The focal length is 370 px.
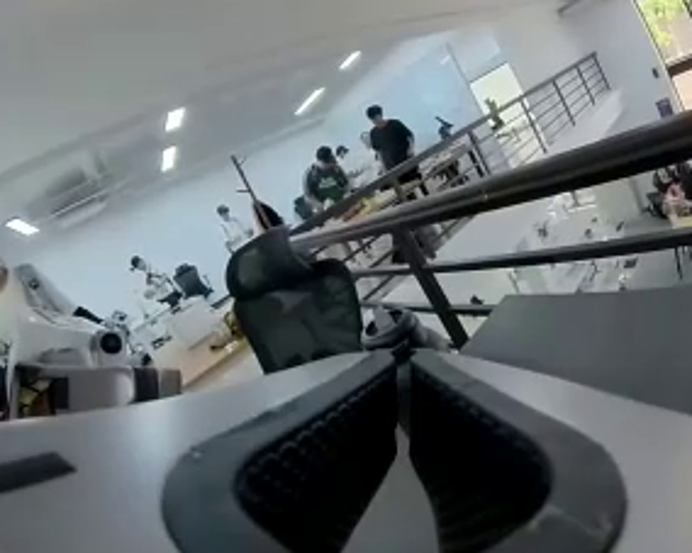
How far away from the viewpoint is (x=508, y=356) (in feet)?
2.10

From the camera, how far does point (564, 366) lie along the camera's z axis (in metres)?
0.54

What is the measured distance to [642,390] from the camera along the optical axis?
0.41 meters

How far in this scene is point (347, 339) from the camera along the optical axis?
42.96 inches

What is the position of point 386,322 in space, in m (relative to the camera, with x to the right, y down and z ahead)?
(0.058, 0.069, 0.547)

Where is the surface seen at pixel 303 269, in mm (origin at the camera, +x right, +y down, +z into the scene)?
(-122, -19, 1073)

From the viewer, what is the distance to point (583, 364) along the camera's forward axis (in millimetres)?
512

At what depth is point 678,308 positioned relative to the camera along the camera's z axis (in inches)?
17.77

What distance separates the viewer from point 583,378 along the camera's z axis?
0.49 meters

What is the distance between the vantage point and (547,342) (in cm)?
60.6

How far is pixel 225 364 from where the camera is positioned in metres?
1.69
